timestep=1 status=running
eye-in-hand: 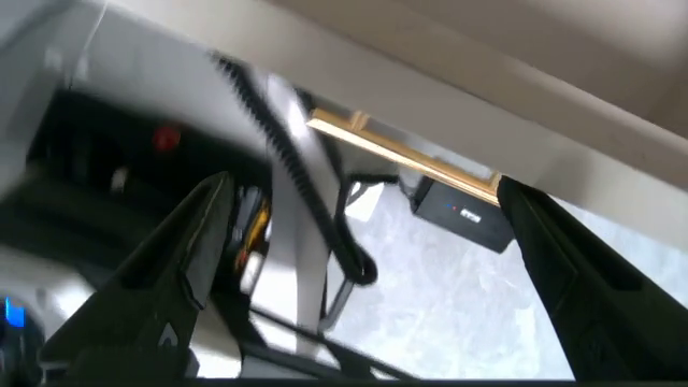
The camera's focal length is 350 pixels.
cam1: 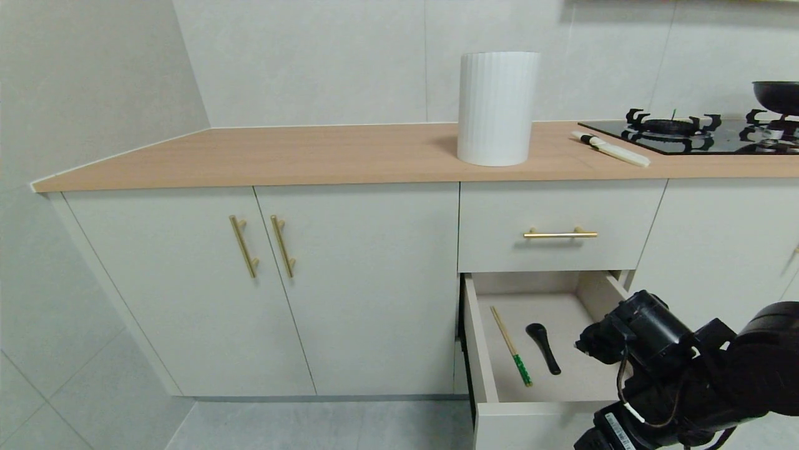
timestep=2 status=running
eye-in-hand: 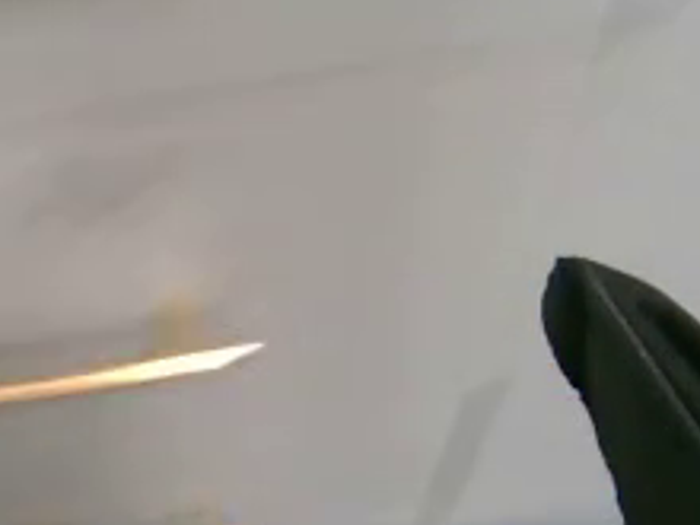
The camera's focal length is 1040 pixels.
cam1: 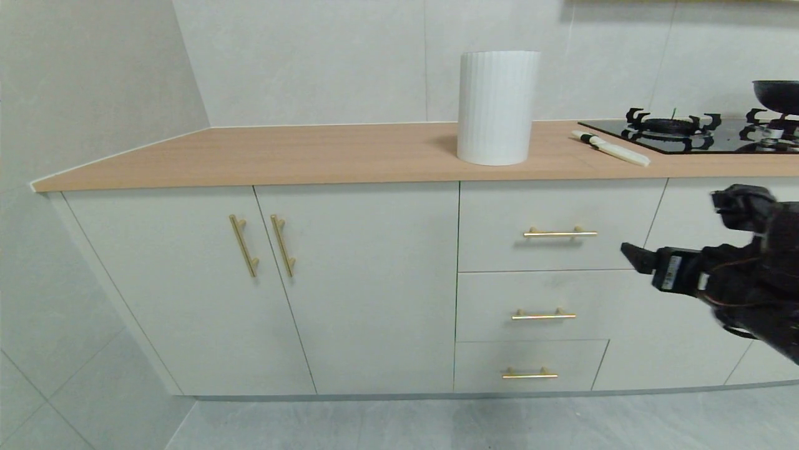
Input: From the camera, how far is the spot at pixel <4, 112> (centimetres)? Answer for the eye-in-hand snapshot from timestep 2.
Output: From the look of it, the spot at pixel <4, 112> is 33.1 centimeters from the camera.
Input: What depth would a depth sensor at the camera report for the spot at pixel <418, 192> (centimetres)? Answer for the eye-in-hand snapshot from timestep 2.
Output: Measured from the camera, the spot at pixel <418, 192> is 44.3 centimeters away.
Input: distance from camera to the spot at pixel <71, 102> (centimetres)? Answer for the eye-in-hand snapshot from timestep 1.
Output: From the lens, the spot at pixel <71, 102> is about 40.7 centimeters away.
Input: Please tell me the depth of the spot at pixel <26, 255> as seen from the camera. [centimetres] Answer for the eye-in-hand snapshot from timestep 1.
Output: The camera is separated from the spot at pixel <26, 255> by 23.7 centimeters.
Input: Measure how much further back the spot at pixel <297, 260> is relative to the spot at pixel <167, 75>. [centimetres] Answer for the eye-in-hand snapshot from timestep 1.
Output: The front-to-back separation from the spot at pixel <167, 75> back to the spot at pixel <297, 260> is 9.4 centimeters.
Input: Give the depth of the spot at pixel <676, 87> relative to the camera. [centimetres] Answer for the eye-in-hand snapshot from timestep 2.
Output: The range from the camera to the spot at pixel <676, 87> is 44.1 centimeters.
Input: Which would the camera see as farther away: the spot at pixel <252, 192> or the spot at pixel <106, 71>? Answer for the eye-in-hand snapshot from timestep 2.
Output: Between the spot at pixel <106, 71> and the spot at pixel <252, 192>, the one that lies farther from the camera is the spot at pixel <252, 192>.
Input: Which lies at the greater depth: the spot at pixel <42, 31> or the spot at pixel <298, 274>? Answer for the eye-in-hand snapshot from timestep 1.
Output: From the camera's viewpoint, the farther of the spot at pixel <42, 31> and the spot at pixel <298, 274> is the spot at pixel <298, 274>.
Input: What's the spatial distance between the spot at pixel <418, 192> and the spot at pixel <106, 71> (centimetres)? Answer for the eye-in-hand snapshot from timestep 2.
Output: A straight line from the spot at pixel <418, 192> to the spot at pixel <106, 71> would be 15.5 centimeters long.
